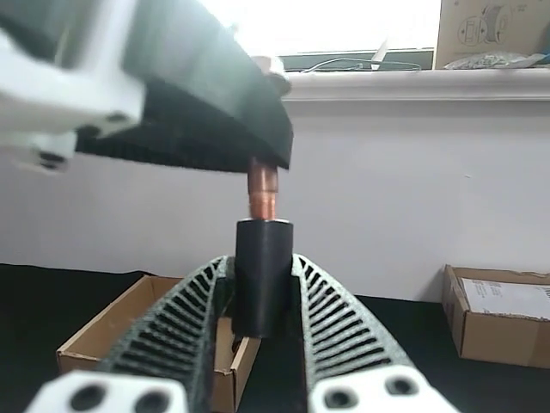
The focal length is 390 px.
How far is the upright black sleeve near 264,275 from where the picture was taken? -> around 4.9 in
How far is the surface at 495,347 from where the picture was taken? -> around 15.1 in
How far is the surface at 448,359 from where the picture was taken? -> around 15.4 in
